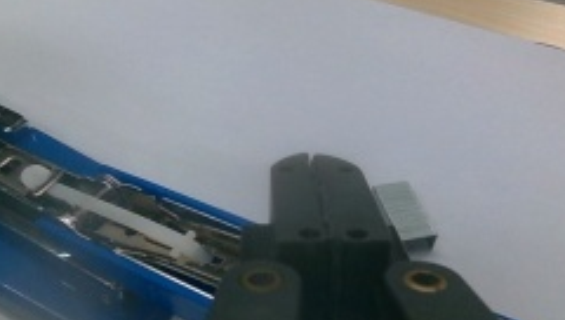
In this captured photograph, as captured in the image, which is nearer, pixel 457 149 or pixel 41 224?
pixel 41 224

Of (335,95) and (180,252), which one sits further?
(335,95)

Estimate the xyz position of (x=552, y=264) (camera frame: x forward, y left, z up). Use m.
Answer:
(0.160, -0.083, -0.032)

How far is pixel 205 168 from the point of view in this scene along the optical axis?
0.611 ft

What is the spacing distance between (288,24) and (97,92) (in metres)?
0.10

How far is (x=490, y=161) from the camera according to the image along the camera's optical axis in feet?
0.63

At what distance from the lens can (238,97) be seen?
0.22 m

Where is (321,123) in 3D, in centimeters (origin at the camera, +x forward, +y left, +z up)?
(20.7, -1.5, 1.5)

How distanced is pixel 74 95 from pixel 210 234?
0.12m

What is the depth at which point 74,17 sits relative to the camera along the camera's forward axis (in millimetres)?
264

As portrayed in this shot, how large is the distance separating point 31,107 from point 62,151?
1.93 inches

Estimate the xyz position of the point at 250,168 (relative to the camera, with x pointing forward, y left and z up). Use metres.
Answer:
(0.187, 0.012, -0.003)

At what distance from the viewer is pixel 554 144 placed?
0.20 m

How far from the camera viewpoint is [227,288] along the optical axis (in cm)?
6.8

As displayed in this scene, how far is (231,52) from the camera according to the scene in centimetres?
24.3

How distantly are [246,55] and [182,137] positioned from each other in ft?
0.21

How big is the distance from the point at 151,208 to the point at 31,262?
41 mm

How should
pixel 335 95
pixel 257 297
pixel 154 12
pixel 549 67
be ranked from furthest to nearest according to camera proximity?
1. pixel 154 12
2. pixel 549 67
3. pixel 335 95
4. pixel 257 297

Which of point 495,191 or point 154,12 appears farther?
point 154,12

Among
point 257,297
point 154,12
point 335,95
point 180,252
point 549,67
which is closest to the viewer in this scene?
point 257,297

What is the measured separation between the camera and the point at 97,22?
10.27 inches

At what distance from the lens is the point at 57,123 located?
7.95 inches
